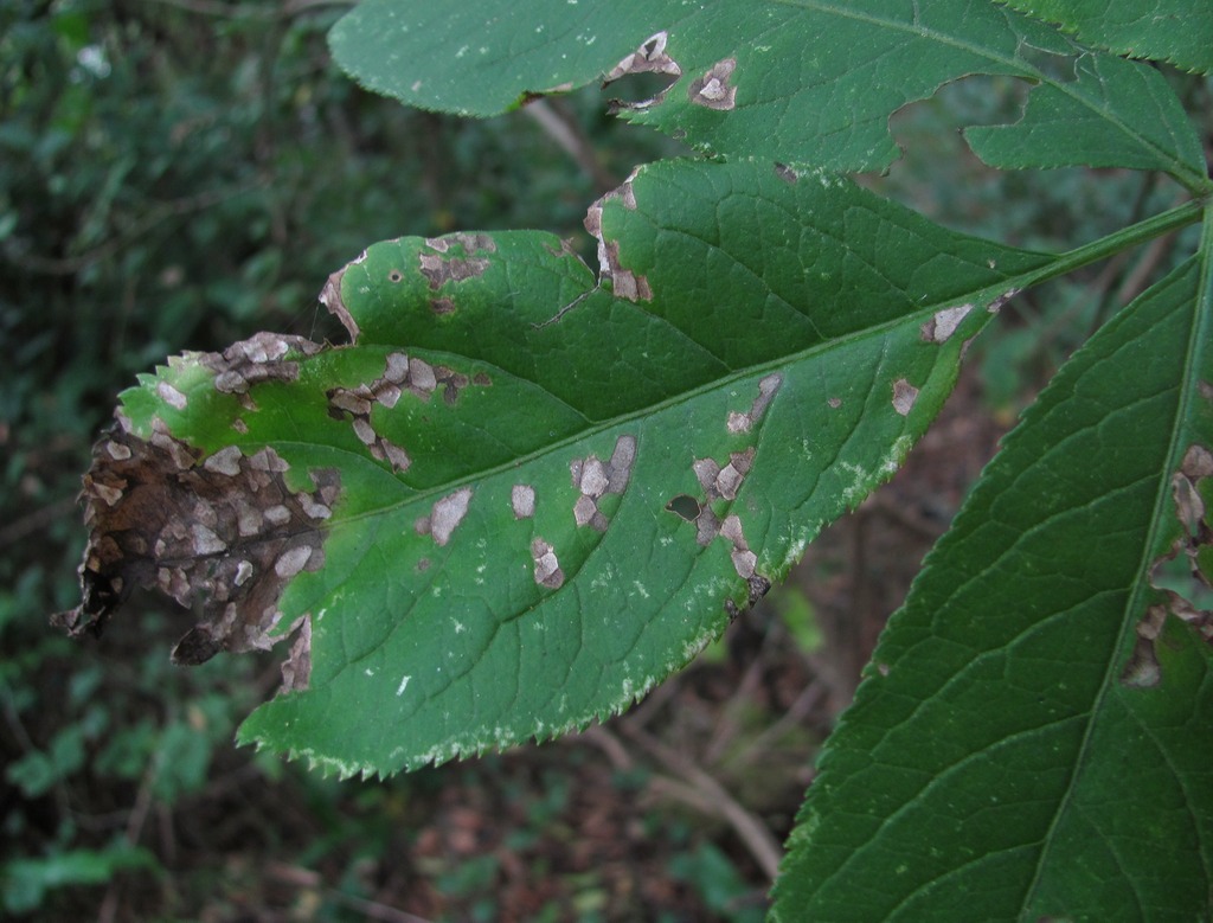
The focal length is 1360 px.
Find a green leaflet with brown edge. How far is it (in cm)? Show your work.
Location: (556, 453)
Edge pixels: (83, 613), (1044, 256)
Span in pixels = √((1044 − 83)² + (613 − 256)²) = 1025 px
Physical span ≈ 10.5 cm
Depth = focal length × physical span ÷ span in pixels = 1360 × 10.5 ÷ 1025 = 13.9 cm
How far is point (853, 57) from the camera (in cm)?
14.4
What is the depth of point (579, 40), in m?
0.15
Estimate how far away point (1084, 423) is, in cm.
13.3
